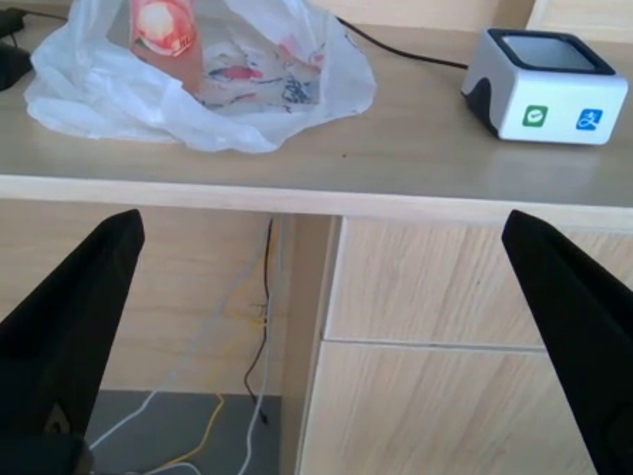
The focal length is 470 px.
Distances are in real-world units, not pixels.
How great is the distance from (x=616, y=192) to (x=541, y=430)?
283 mm

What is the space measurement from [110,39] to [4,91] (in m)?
0.11

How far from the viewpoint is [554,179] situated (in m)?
0.37

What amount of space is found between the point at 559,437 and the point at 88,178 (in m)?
0.53

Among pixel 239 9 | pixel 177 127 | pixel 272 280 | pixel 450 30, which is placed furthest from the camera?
pixel 272 280

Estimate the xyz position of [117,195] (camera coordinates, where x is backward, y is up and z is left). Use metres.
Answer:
(-0.316, 0.029, 0.137)

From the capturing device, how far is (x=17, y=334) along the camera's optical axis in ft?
0.26

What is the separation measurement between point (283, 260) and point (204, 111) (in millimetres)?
661

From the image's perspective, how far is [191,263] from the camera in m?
0.97

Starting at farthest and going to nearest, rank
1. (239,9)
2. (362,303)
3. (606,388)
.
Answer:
(239,9), (362,303), (606,388)

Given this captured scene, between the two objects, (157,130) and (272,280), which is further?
(272,280)

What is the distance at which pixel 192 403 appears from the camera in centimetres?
120.7

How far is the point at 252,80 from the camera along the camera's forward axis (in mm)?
478

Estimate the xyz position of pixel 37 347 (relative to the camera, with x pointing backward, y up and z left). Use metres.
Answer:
(-0.079, -0.019, 0.048)

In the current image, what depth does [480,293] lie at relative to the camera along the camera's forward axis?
0.39 meters

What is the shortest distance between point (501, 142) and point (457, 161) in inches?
2.47

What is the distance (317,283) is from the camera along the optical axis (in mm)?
416

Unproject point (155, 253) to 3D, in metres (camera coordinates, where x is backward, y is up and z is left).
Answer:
(-0.956, -0.035, 0.333)

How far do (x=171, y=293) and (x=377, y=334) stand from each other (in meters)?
0.72

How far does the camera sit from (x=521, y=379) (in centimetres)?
45.7

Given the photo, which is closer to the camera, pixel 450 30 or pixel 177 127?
pixel 177 127

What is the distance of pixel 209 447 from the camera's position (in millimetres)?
1133
